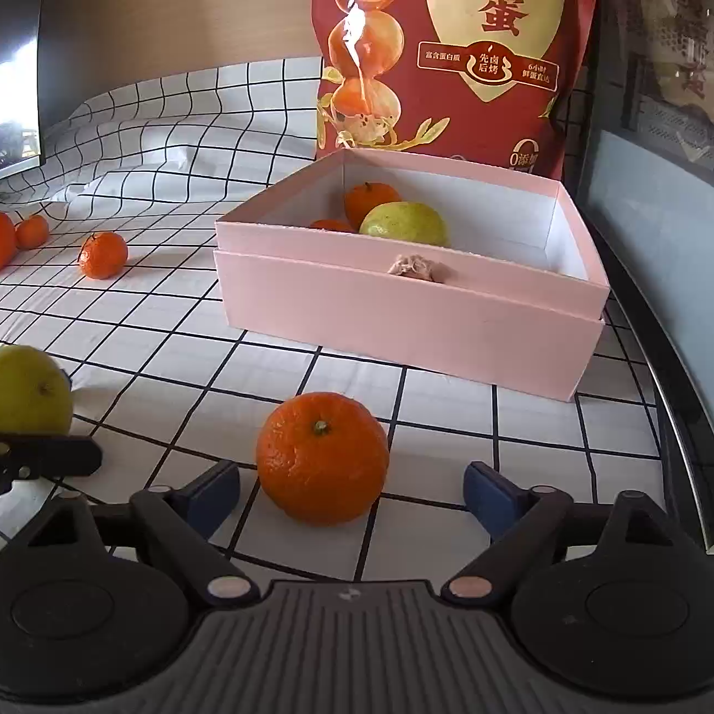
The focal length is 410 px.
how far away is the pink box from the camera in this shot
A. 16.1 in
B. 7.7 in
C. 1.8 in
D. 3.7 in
B
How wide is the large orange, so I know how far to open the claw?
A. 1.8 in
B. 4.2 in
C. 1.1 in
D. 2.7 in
A
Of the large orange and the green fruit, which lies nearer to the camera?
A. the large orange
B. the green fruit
A
